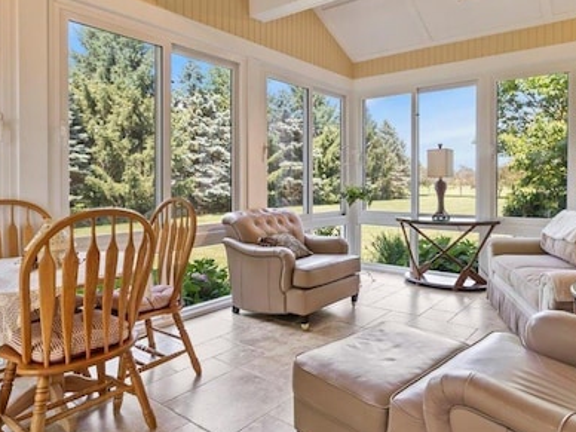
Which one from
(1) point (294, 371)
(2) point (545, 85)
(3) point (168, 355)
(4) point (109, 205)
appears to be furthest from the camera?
(2) point (545, 85)

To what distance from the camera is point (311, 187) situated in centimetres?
510

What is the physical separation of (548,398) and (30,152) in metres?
3.09

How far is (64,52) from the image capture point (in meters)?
3.00

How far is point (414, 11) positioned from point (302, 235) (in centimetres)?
281

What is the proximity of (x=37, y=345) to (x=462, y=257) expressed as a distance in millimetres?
4250

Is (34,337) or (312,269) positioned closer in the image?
(34,337)

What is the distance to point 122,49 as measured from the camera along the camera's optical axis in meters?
3.35

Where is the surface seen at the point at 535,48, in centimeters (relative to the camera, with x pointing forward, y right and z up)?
(399, 260, 176)

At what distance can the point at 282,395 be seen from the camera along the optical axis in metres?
2.41

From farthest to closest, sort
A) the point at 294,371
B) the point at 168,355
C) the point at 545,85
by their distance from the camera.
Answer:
the point at 545,85
the point at 168,355
the point at 294,371

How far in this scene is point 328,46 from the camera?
17.0 ft

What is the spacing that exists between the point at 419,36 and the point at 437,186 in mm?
1812

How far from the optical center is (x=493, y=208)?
4426 mm

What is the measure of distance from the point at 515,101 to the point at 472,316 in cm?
240

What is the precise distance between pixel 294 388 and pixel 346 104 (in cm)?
445

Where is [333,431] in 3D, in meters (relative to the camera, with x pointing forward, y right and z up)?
(1.62, 0.18, -0.81)

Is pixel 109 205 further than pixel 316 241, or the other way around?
pixel 316 241

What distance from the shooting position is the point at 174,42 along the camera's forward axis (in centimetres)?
362

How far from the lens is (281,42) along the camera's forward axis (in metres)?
4.55

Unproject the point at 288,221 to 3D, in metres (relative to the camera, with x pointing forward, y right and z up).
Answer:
(4.20, 0.03, -0.05)

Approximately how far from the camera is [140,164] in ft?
11.5

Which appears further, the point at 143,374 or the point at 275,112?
the point at 275,112
